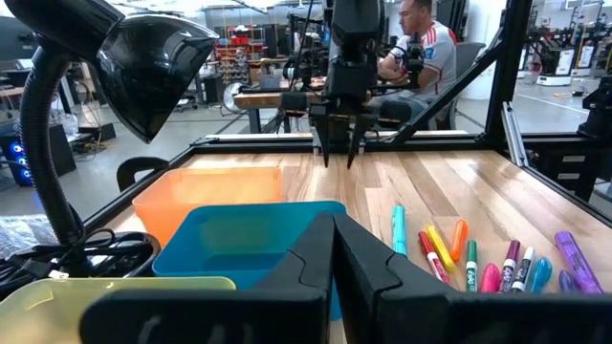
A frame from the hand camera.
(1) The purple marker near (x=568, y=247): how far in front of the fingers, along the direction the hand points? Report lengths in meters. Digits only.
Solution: 0.214
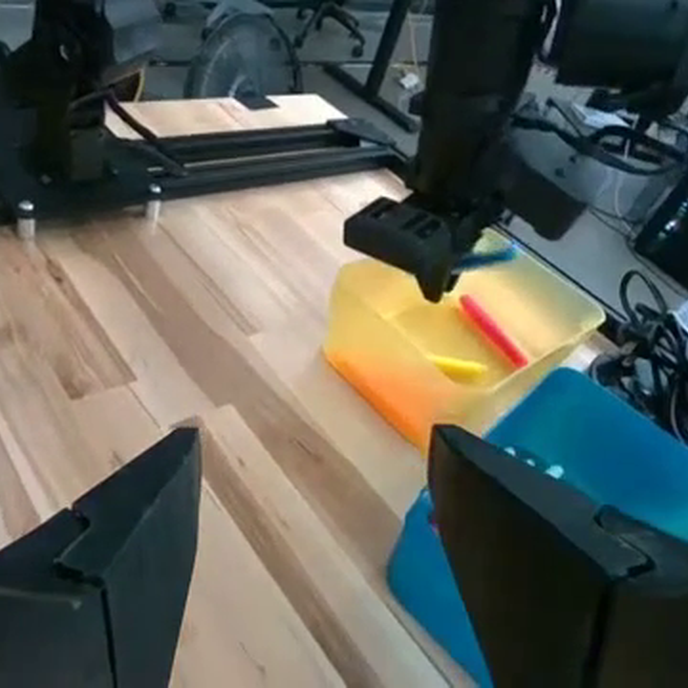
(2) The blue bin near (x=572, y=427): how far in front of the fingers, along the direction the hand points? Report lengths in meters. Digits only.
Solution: 0.262
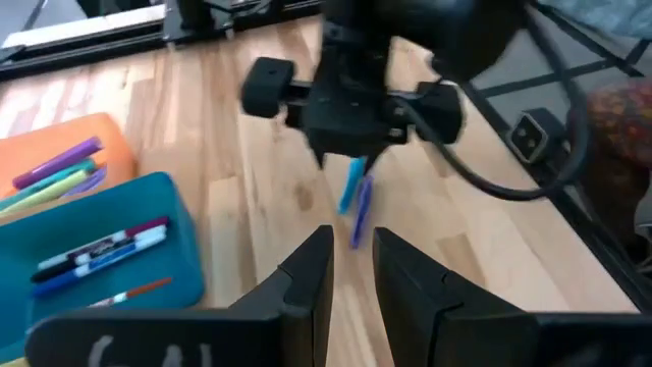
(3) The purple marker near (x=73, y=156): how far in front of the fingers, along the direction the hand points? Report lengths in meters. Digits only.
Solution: 0.296
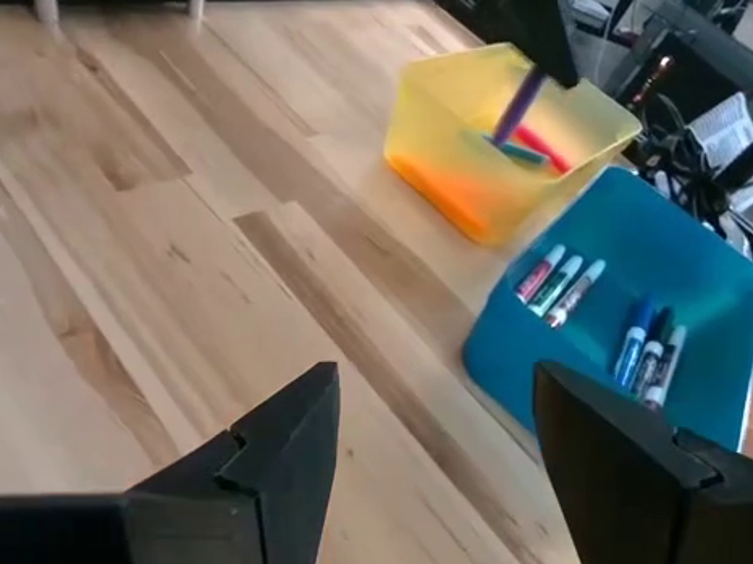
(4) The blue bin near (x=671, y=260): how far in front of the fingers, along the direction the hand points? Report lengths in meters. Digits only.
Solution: 0.250
